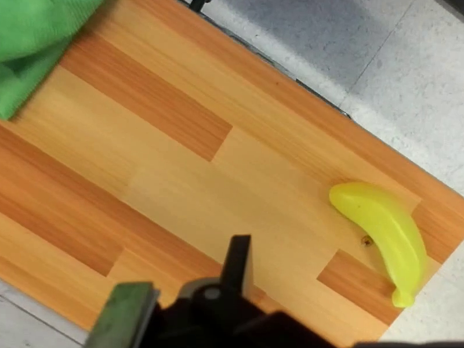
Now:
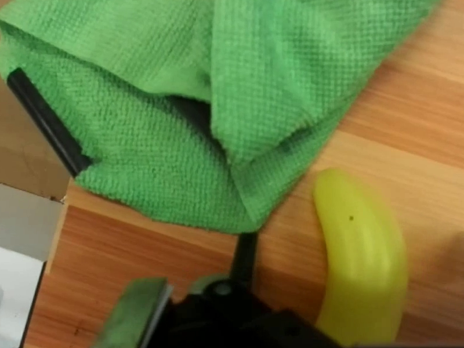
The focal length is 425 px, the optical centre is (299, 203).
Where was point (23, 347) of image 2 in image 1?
out of view
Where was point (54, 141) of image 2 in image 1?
out of view
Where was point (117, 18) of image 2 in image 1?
out of view
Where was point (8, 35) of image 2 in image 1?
out of view
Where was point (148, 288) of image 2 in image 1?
on the gripper
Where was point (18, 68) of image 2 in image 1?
out of view
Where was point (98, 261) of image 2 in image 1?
out of view
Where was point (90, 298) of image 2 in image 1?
out of view
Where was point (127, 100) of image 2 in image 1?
out of view
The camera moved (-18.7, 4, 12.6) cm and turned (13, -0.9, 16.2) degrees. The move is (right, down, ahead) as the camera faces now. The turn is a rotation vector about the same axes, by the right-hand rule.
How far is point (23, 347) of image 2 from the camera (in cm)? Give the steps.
In image 1: out of view, so can't triangulate
Depth by eye ≈ 17.9 cm
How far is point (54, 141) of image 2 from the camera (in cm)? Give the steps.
In image 1: out of view, so can't triangulate
Depth by eye ≈ 15.8 cm
